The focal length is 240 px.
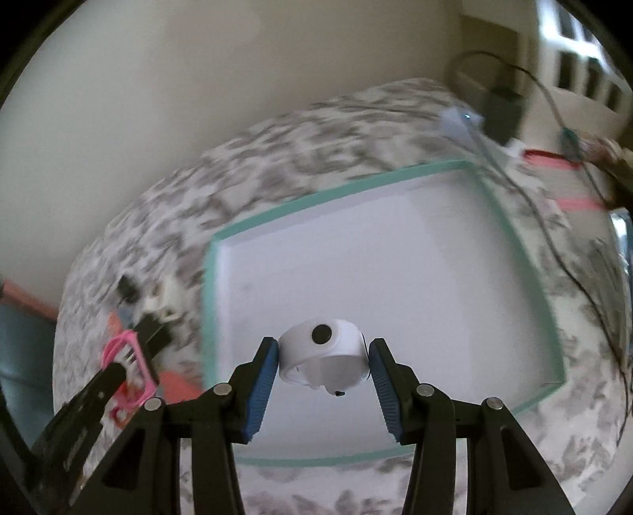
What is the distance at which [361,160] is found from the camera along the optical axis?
0.273 meters

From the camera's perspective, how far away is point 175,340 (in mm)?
252

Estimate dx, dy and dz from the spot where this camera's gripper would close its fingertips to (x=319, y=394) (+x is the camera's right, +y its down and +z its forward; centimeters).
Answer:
(-0.3, 5.7, 5.5)

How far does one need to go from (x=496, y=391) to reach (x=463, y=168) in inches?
8.50

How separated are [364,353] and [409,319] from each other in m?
0.095

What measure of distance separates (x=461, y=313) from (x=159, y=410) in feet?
0.673

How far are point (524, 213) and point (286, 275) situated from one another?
265 mm

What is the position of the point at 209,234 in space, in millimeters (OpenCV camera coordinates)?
(-150, -60, 298)

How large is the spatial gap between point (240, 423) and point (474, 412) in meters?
0.079

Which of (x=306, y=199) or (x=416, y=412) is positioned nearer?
(x=416, y=412)

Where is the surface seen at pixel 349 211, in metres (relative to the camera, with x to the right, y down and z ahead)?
(0.030, -0.070, 0.244)

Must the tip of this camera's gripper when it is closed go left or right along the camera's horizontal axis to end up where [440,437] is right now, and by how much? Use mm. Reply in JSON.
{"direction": "right", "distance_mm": 32}

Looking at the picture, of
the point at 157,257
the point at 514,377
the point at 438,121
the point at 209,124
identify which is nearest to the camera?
the point at 514,377

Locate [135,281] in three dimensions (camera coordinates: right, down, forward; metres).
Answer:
(-0.315, 0.003, 0.325)

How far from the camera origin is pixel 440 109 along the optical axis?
0.927 feet

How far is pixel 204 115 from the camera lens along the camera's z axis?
37.9 centimetres

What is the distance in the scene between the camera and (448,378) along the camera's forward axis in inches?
6.29

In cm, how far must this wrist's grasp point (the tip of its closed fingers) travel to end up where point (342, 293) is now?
8.9

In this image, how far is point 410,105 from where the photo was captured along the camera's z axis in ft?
0.987

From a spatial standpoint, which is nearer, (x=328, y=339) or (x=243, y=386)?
(x=243, y=386)

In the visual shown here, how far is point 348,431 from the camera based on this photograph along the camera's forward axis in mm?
166

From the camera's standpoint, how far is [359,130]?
0.982 feet

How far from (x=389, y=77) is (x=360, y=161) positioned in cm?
30.4

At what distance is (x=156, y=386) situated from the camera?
0.472 ft

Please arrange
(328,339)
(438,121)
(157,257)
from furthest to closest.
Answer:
(157,257) > (438,121) > (328,339)

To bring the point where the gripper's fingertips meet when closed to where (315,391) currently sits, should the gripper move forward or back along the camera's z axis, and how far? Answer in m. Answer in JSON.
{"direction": "forward", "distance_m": 0.057}

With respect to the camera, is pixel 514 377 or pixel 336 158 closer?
pixel 514 377
